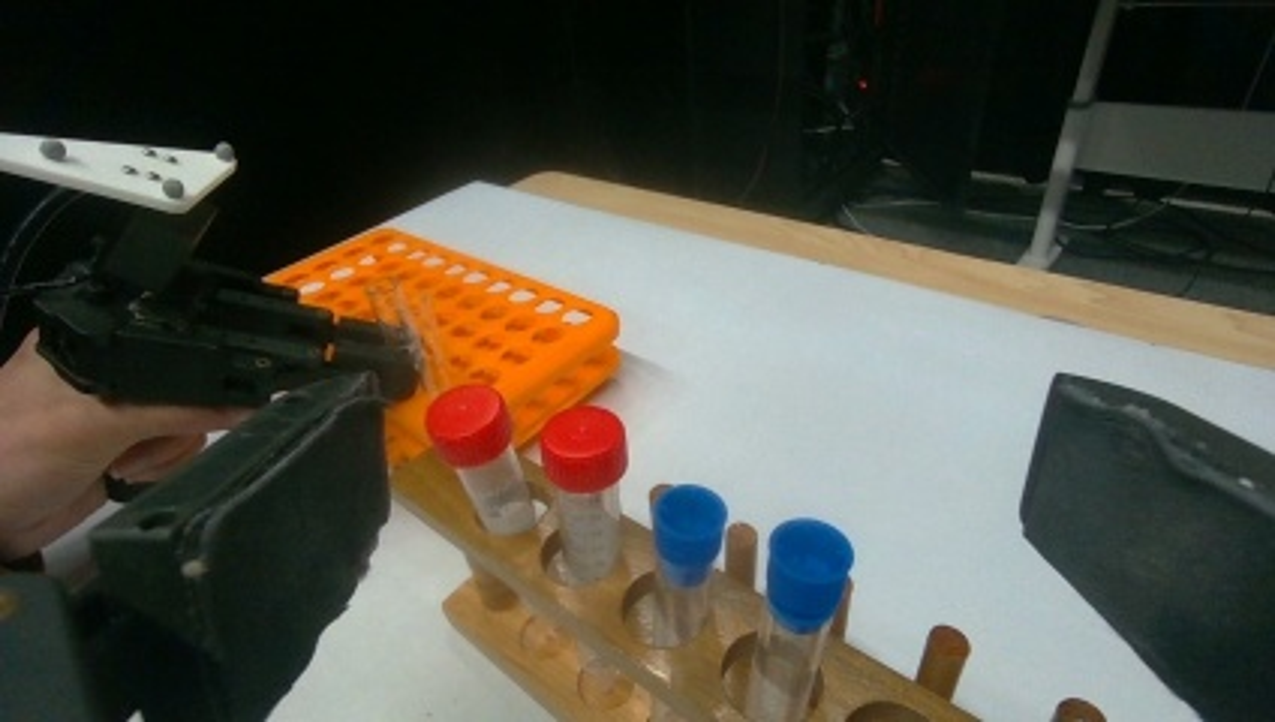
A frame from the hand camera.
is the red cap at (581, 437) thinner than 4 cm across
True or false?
true

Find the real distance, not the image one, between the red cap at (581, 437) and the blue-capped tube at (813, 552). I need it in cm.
It's about 5.7 cm.

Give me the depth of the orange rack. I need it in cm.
Depth: 35.0 cm.

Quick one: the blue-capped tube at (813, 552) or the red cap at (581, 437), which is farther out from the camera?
It would be the red cap.

